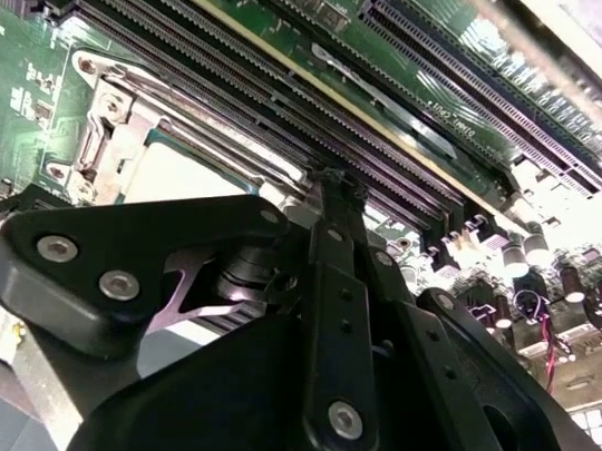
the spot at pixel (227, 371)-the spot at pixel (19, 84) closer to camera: the spot at pixel (227, 371)
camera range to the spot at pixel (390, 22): 4.2 inches
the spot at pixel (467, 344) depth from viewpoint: 4.1 inches
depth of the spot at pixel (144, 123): 5.6 inches
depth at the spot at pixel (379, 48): 4.7 inches
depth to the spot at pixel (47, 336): 2.8 inches
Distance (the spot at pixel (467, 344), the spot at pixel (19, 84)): 6.4 inches
